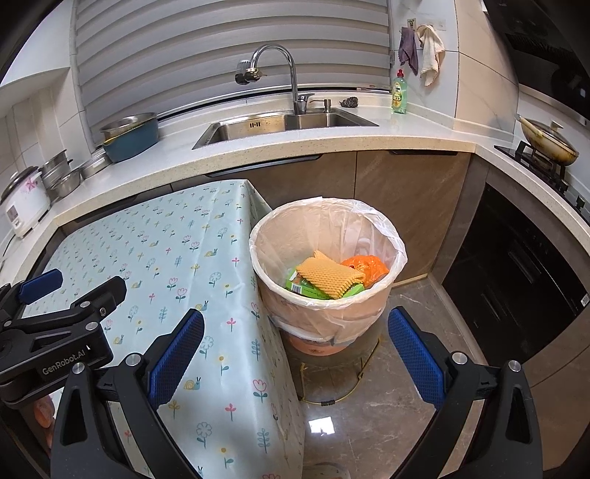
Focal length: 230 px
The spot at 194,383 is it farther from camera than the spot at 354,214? no
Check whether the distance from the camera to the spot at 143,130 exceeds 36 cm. yes
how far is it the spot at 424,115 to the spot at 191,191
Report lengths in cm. 100.6 cm
